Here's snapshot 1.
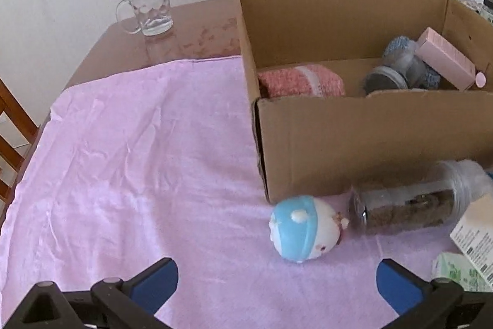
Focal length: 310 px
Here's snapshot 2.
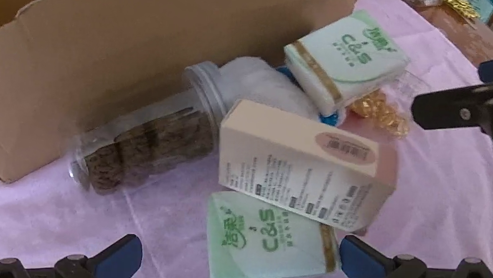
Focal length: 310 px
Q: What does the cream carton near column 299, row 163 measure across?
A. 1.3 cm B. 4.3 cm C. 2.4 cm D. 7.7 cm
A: B. 4.3 cm
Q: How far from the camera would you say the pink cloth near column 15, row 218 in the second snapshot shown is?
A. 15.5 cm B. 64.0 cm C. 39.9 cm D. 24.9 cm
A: A. 15.5 cm
